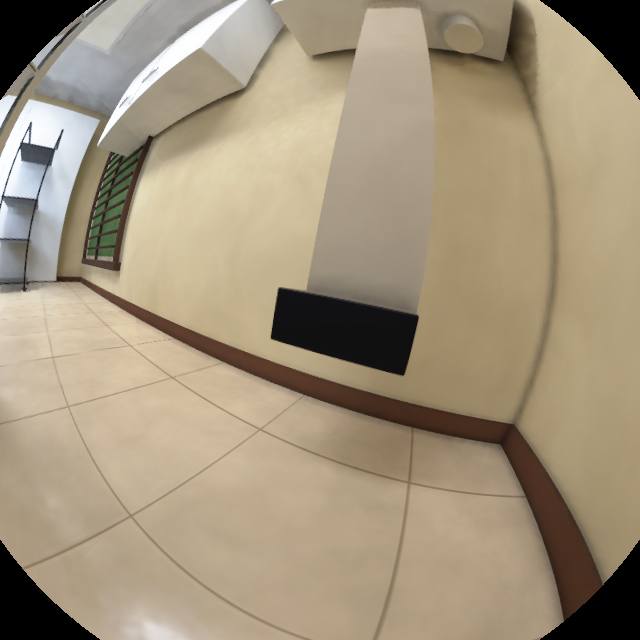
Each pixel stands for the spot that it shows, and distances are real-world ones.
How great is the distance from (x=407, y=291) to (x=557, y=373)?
0.512 m

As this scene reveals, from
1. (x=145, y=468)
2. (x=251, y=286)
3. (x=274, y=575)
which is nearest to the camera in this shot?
(x=274, y=575)

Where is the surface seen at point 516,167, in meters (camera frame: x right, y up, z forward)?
(0.645, 0.501, 0.454)

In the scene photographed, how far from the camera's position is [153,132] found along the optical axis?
43.22 inches

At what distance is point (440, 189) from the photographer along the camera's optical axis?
22.48 inches

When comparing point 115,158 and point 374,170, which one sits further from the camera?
point 115,158

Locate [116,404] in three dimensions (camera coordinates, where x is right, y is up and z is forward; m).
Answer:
(-0.536, -0.222, 0.422)

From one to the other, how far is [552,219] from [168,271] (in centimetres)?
166.6

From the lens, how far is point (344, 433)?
58.3 centimetres

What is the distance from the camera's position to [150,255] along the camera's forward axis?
3.689 ft

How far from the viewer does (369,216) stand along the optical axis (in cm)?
37.5

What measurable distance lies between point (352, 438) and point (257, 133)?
48.81 inches

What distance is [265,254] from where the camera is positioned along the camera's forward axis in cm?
80.6

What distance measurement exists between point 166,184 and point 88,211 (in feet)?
8.586

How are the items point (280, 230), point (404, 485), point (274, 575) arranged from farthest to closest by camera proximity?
point (280, 230) > point (404, 485) > point (274, 575)

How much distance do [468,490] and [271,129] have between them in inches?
55.30

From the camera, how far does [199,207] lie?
937mm

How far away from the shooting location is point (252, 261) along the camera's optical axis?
82.9 centimetres

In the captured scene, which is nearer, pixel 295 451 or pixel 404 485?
pixel 404 485

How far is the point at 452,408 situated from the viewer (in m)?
0.603

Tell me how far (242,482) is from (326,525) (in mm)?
173

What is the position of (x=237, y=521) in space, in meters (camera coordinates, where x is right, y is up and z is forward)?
(-0.131, -0.319, 0.257)
